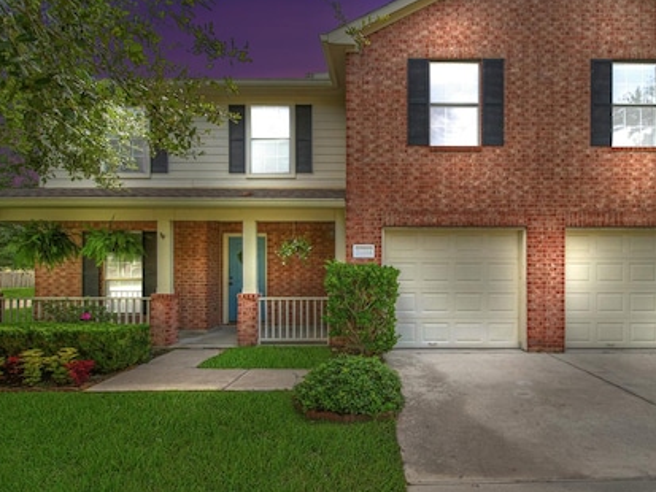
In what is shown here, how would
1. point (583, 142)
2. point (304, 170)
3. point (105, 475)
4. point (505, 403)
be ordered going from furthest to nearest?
point (304, 170) > point (583, 142) > point (505, 403) > point (105, 475)

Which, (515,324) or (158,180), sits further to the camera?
(158,180)

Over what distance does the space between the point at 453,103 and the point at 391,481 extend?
6.91 meters

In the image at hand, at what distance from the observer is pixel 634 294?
773 centimetres

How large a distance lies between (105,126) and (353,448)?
463 centimetres

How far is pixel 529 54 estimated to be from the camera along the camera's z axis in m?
7.81

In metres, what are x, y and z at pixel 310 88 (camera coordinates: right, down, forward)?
(-0.33, -3.66, 10.12)

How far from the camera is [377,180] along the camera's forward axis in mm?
8121

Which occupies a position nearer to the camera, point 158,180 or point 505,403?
point 505,403

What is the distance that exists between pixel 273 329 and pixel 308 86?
561 centimetres

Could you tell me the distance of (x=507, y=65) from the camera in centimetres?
787

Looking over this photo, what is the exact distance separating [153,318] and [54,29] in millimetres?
6415

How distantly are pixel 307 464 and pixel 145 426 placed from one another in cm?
207

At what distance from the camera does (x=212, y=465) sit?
12.3 ft

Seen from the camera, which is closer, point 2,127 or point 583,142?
point 2,127

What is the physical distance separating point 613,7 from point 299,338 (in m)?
9.05

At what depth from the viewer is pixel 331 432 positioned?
4314 millimetres

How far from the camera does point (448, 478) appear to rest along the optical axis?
3.39 m

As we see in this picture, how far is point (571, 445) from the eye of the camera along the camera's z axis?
3.85m

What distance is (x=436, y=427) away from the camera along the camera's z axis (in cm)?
443

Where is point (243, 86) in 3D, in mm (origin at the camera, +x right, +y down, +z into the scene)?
(-1851, -3682, 10283)

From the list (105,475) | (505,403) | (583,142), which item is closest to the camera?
(105,475)

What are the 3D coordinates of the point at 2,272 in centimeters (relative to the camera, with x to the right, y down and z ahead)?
(-2308, 191, 3426)
